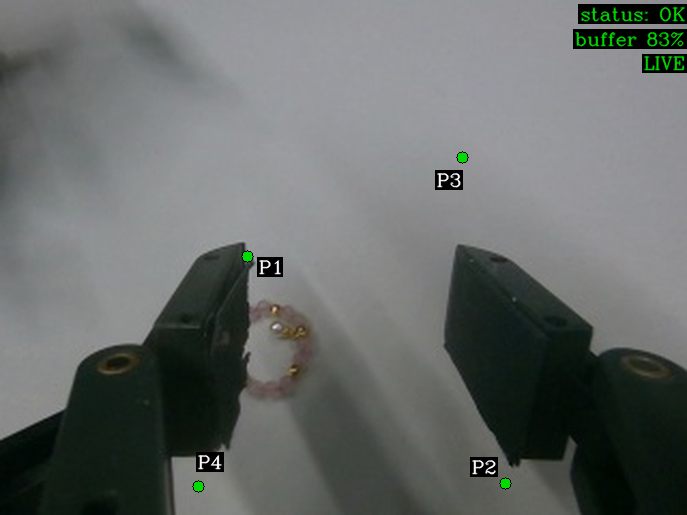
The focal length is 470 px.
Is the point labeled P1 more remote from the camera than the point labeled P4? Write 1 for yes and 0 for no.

1

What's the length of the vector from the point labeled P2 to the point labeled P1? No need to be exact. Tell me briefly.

Just about 92 millimeters.

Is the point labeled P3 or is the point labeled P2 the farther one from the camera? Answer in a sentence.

The point labeled P3 is more distant.

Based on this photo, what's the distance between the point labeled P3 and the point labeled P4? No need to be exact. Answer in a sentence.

It's about 126 millimeters.

